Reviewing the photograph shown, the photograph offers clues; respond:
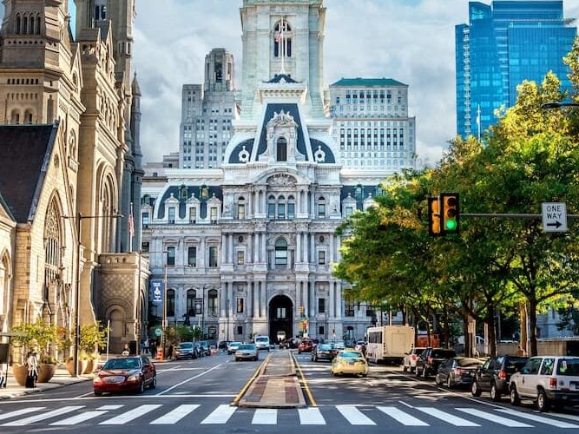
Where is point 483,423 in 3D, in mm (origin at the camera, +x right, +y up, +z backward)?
(5061, -5390, -23309)

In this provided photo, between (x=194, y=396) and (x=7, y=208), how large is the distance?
85.3 feet

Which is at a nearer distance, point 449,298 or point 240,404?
point 240,404

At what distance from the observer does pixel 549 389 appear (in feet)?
90.1

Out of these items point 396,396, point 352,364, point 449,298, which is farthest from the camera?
point 449,298

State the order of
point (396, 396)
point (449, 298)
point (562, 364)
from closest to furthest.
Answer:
point (562, 364), point (396, 396), point (449, 298)

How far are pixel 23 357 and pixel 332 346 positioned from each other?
3178 centimetres

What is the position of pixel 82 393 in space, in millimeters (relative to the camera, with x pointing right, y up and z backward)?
(-8441, -7218, -36386)

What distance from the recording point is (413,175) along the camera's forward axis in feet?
189

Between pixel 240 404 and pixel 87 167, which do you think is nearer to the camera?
pixel 240 404

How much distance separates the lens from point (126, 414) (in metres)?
25.7

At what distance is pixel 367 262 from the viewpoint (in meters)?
57.2

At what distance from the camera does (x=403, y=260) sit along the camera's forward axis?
158ft

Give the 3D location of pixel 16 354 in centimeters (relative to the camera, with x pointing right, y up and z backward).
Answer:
(-1615, -813, -5259)

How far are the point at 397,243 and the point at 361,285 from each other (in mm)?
20794

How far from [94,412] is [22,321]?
28.2 meters

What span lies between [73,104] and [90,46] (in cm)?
943

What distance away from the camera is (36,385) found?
41.1 m

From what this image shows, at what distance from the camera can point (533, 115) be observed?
46.5 m

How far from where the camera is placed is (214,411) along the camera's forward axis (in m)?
26.3

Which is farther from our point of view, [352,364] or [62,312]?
[62,312]

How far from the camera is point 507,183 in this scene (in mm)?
37210

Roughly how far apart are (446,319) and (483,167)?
81.3 feet
